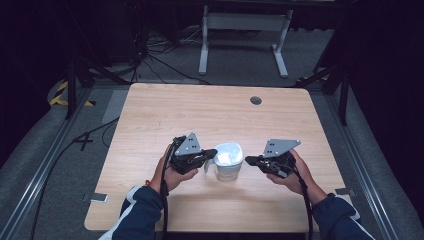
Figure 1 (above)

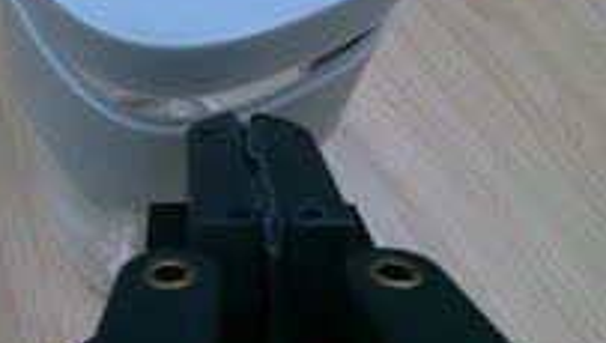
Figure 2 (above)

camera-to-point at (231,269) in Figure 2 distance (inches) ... 3.2
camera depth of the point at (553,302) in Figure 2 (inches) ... 9.5
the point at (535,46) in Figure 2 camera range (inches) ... 11.9
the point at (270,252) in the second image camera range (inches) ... 3.2
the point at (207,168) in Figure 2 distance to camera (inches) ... 3.6
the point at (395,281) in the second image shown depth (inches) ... 3.0
